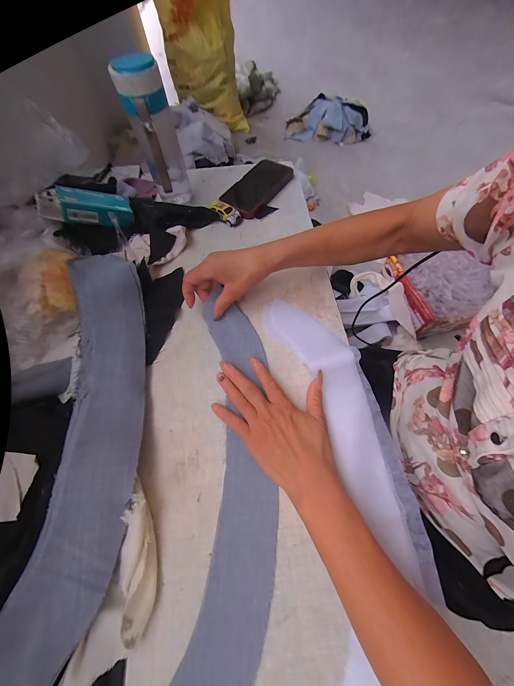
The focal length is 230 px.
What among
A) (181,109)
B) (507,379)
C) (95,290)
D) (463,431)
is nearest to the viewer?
(507,379)

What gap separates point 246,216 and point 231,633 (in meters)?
0.541

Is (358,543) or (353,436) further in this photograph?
(353,436)

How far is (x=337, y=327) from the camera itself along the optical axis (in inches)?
13.11

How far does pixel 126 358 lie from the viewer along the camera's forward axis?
294 mm

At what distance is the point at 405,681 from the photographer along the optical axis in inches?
5.77

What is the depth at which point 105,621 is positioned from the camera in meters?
0.205

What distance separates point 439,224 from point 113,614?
503 mm

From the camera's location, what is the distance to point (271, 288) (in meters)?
0.365

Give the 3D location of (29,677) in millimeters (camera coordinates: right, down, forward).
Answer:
(-173, 254, 176)

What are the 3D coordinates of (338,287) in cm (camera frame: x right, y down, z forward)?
(27.9, -19.0, 79.6)

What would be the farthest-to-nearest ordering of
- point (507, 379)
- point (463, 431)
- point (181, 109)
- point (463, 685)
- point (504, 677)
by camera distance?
1. point (181, 109)
2. point (504, 677)
3. point (463, 431)
4. point (507, 379)
5. point (463, 685)

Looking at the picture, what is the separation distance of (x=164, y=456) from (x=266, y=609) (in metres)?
0.170

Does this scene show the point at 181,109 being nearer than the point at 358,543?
No

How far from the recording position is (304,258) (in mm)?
309

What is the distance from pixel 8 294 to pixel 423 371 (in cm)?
60.5

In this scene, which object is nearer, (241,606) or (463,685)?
(463,685)

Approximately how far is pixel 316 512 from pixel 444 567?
0.786ft

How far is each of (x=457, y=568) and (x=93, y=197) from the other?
74.0cm

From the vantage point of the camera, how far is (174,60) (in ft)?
3.271

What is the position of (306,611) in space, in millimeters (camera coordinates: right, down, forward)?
(45, 244, 210)

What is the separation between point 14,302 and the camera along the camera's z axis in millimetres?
317

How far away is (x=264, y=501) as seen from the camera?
9.61 inches
